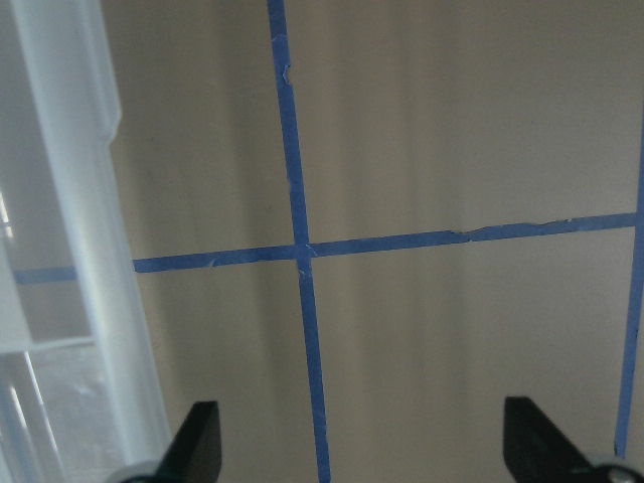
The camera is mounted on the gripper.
the depth at the point at (x=334, y=89)? I need it in inches. Reply in plain English.
Maybe 11.6 inches.
Check whether the distance from the camera to the point at (x=321, y=49) exceeds 20 inches.
no
Estimate the camera's range to the point at (x=420, y=142). I need it in inches. Reply in plain English.
Close to 12.0 inches.
Let me know the depth of the point at (x=466, y=103). I need it in inches. Reply in plain English.
That's 11.8 inches.
Estimate how far from the lens the point at (x=411, y=147) is. I need it in inches. Reply in plain English.
Roughly 12.0 inches from the viewpoint.
What distance separates the point at (x=358, y=308) from the camera? I need it in inches. Reply in plain English.
13.1 inches from the camera.
What's the range from the camera to the point at (x=302, y=239)? I need it in inches. Reply in plain English.
12.5 inches.
